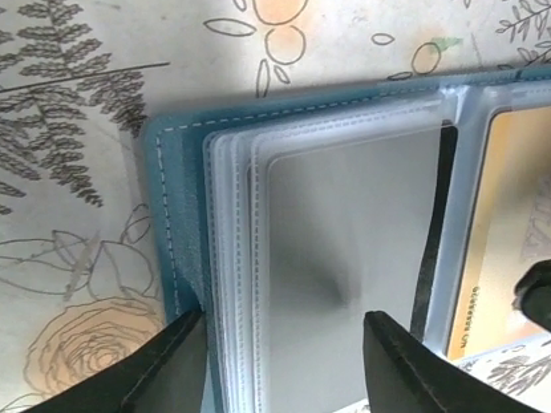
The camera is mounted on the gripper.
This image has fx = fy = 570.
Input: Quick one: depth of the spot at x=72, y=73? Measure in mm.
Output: 116 mm.
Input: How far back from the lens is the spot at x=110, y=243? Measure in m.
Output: 0.135 m.
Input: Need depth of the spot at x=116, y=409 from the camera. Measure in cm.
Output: 8.0 cm.
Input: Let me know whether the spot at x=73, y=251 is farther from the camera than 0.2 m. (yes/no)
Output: No.
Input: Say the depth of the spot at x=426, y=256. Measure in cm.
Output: 16.5 cm.
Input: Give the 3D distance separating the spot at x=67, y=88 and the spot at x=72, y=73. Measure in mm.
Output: 3 mm.
